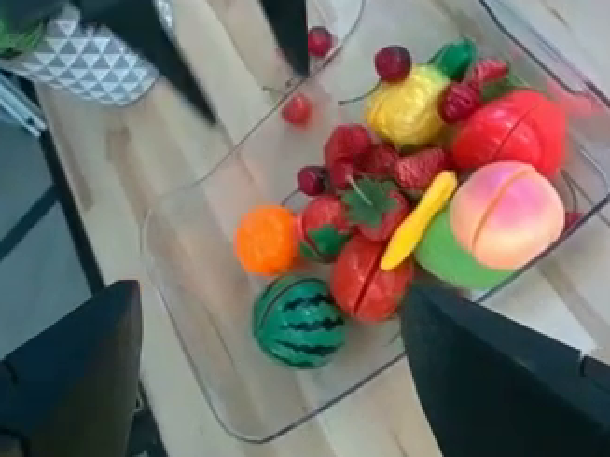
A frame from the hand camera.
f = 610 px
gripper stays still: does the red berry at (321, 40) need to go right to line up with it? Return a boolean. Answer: False
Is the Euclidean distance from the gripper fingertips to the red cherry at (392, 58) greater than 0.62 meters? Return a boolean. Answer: False
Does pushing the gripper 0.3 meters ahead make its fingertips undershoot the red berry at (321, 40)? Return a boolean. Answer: True
